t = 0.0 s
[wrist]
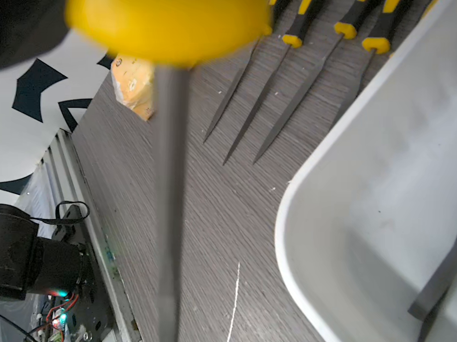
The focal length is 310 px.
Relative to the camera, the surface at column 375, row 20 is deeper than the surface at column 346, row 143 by 8.4 cm.
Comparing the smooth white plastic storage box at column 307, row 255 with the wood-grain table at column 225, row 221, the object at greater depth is the wood-grain table.
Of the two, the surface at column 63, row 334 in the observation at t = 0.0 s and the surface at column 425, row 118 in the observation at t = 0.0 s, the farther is the surface at column 63, row 334 in the observation at t = 0.0 s.
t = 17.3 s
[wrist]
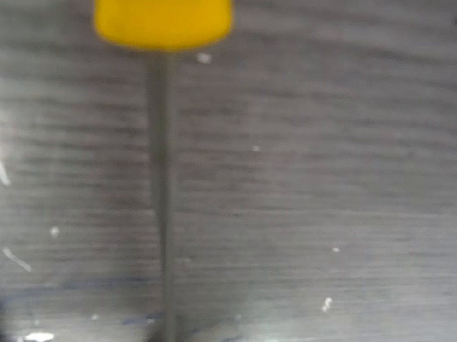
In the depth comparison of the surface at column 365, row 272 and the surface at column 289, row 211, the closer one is the surface at column 289, row 211.
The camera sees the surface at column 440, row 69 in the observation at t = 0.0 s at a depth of 18.2 cm.
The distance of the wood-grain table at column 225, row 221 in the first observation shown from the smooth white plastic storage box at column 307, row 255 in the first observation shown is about 10.9 cm.
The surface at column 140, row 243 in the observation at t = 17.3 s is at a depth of 5.9 cm.
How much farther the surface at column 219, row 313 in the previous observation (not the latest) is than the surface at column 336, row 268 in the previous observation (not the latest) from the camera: 5.4 cm.
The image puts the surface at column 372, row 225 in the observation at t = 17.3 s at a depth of 7.3 cm.
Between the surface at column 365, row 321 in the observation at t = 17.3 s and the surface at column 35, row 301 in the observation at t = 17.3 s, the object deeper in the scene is the surface at column 365, row 321 in the observation at t = 17.3 s.
